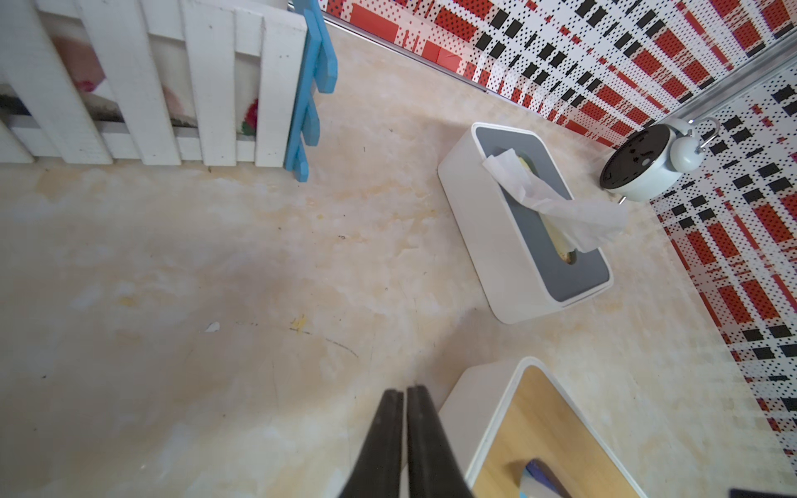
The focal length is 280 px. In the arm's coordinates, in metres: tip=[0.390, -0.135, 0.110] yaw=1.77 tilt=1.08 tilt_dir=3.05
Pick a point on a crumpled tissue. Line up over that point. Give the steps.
Crumpled tissue: at (556, 206)
Going straight down, the gripper lands at: (326, 413)
Gap right in the image: about 0.145 m
Gap up in the image: about 0.137 m
Image right, in the arm's axes = (cos(yaw), sin(yaw)) = (cos(1.77), sin(1.77)) = (-0.198, 0.980)
Image up, in the arm's axes = (-sin(yaw), cos(yaw)) = (-0.980, -0.198)
Move = gap right * image right + gap up * image up = 0.145 * (-0.198, 0.980) + 0.137 * (-0.980, -0.198) = (-0.163, 0.115) m
Goal = tip + move = (0.390, -0.135) + (-0.163, 0.115) = (0.227, -0.020) m
Length of the move = sqrt((-0.163)^2 + 0.115^2) = 0.199 m
Lined up before moving (within 0.02 m)? 0.199 >= 0.02, so no
